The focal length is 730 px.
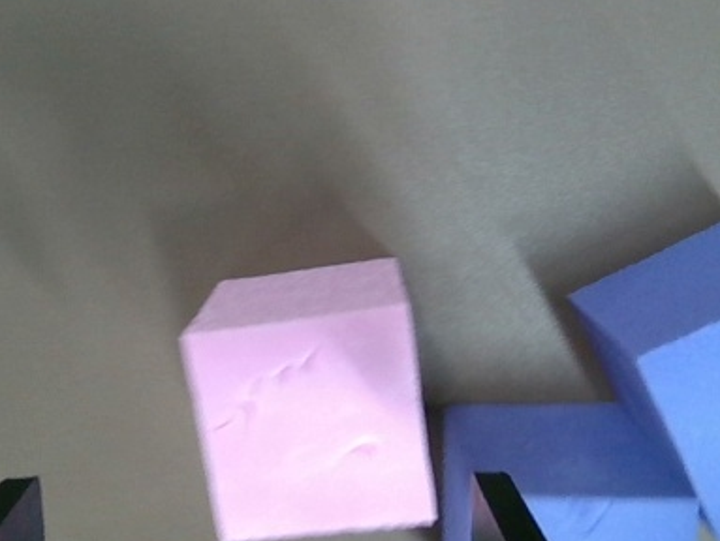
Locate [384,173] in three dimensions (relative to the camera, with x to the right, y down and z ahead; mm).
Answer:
(8, -32, 236)

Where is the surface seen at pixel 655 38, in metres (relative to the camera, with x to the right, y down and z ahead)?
(0.091, -0.072, 0.227)

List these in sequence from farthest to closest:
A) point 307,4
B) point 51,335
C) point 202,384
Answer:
point 51,335 > point 307,4 > point 202,384

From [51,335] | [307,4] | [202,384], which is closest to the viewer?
[202,384]

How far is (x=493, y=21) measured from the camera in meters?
0.23

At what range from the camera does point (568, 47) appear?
0.23 meters

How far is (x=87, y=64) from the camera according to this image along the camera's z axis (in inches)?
8.90

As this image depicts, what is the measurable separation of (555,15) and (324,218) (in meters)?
0.10

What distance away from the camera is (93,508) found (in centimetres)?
26.3

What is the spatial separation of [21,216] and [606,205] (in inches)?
7.62

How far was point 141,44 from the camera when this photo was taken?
0.23 m

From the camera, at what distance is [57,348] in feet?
0.81

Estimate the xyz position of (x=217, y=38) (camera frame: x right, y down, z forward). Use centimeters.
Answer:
(-4.6, -7.4, 22.5)

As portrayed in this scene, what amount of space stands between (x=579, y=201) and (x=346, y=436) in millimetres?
109

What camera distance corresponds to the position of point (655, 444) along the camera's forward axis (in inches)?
8.78

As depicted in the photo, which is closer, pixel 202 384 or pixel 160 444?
pixel 202 384

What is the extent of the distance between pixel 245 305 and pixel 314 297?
21 millimetres

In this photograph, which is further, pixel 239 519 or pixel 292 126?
pixel 292 126

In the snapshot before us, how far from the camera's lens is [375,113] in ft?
0.76

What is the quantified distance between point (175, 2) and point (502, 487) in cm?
17.1

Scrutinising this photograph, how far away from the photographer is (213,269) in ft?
0.80

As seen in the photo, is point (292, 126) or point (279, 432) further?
point (292, 126)
